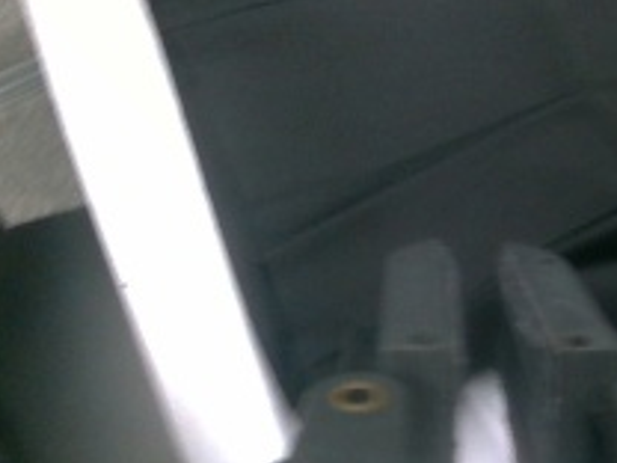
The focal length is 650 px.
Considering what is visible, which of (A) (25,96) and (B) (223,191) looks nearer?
(B) (223,191)

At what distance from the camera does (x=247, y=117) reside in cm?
18.3

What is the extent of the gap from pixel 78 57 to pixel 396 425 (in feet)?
0.615

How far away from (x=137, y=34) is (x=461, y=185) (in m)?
0.119

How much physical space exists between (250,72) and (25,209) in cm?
98.5

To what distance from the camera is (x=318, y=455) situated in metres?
0.061

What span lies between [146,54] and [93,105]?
0.022m

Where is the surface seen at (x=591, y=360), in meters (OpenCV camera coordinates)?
(0.032, 0.015, 0.069)

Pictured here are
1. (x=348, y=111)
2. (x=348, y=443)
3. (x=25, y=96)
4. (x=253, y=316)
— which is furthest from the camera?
(x=25, y=96)

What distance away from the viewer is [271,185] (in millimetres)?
169

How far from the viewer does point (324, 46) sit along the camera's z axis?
0.192 metres

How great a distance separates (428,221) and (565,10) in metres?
0.080

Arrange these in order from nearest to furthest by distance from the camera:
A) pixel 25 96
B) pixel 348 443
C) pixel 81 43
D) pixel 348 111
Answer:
1. pixel 348 443
2. pixel 348 111
3. pixel 81 43
4. pixel 25 96

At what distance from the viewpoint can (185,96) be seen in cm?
19.4

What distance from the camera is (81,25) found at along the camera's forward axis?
0.741 ft

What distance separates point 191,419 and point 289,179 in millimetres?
66

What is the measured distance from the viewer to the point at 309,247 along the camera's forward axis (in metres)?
0.154

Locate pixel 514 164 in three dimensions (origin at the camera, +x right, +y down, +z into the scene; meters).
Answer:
(0.052, -0.017, 0.157)

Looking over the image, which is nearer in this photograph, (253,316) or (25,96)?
(253,316)

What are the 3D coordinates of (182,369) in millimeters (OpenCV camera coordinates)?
(-26, 29, 139)

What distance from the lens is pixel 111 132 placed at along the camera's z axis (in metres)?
0.195

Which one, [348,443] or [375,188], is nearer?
[348,443]

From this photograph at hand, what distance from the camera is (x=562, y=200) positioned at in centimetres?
14.5
